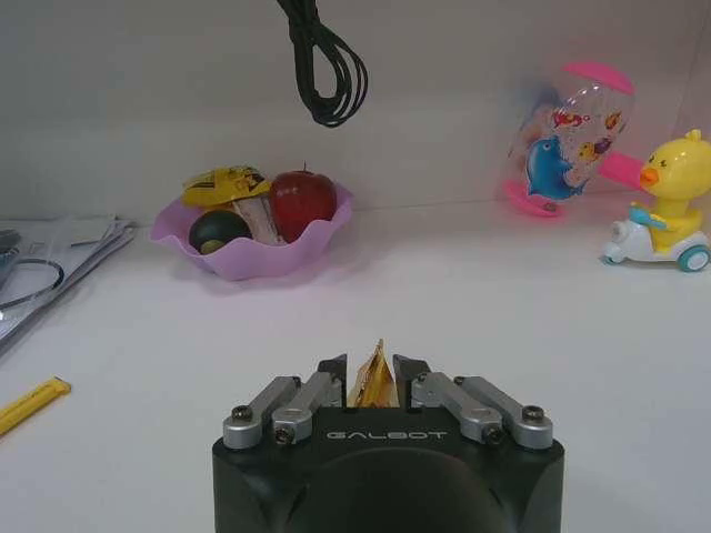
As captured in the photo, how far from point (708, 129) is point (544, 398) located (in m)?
0.44

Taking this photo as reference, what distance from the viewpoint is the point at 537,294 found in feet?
1.28

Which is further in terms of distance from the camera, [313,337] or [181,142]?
[181,142]

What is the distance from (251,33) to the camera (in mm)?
492

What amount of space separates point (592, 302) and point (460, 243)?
0.15m

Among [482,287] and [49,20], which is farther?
[49,20]

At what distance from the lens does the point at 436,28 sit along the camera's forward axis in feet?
1.62

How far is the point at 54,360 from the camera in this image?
34.6 cm

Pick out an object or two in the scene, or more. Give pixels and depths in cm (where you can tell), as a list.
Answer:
- packet (371, 380)
- duck toy (666, 203): 39.4 cm

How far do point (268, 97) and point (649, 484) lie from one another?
51.0 centimetres

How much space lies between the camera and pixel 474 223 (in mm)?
533

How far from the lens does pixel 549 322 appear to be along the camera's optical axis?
0.35 m

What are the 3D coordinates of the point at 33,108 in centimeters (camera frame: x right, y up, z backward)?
(-38.3, 19.7, -52.2)

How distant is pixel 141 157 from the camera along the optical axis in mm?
554

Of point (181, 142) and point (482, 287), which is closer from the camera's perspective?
point (482, 287)

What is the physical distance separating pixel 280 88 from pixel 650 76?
448mm

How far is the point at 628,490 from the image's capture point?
226mm

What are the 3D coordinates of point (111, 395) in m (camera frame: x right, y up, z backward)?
(-0.171, -0.090, -0.309)
